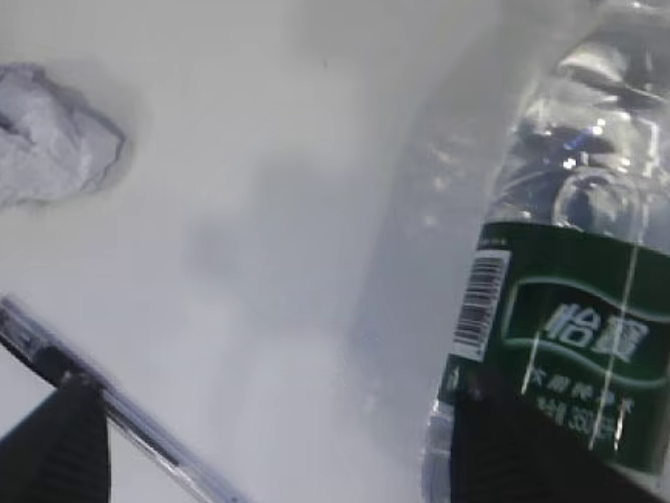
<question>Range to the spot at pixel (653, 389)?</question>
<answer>roughly 19.9 centimeters</answer>
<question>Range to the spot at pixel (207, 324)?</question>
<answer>roughly 29.0 centimeters</answer>
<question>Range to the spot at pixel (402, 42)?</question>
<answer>roughly 28.9 centimeters</answer>
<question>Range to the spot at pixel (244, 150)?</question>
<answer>roughly 29.9 centimeters</answer>
